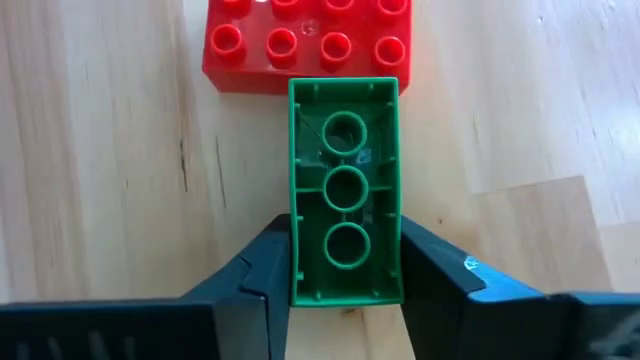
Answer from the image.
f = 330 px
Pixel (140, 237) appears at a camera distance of 11.1 centimetres.
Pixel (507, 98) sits 11.9 centimetres from the camera.
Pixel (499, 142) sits 11.7 centimetres from the camera.
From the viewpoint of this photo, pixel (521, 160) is 11.7 centimetres away.
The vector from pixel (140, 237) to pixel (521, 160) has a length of 13.8 centimetres.
